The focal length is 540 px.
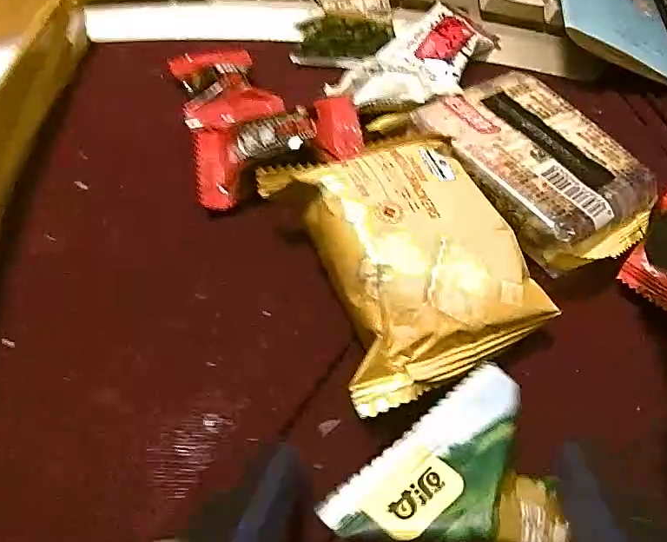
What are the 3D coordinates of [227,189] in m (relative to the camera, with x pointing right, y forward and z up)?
(-0.036, 0.178, 0.027)

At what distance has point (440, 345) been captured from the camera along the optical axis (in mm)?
135

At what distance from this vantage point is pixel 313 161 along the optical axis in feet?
0.576

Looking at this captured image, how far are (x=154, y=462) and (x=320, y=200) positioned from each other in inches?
3.32

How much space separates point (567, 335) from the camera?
6.22 inches

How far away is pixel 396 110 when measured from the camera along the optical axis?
8.11 inches

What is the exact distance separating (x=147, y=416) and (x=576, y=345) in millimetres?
131

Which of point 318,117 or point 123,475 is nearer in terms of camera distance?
point 123,475

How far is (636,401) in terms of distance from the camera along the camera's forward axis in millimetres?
144

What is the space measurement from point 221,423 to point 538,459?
8.7 centimetres

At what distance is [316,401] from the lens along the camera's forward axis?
14.3cm

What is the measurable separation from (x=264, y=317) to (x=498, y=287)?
0.068 metres

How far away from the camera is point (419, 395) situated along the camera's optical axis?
13.3 cm

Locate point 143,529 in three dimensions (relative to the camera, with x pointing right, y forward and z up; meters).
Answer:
(-0.051, 0.120, -0.064)

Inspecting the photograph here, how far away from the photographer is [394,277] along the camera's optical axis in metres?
0.135

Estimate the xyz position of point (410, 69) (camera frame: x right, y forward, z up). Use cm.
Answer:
(3.2, 22.8, 9.1)

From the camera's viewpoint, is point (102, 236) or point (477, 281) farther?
point (102, 236)

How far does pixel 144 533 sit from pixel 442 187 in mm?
125

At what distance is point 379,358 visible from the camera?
0.432 feet

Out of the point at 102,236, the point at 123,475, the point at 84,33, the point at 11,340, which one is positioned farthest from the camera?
the point at 84,33

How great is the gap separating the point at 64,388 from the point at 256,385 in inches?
2.31

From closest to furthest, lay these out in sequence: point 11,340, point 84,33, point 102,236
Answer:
point 11,340 < point 102,236 < point 84,33

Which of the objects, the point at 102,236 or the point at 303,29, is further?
the point at 303,29
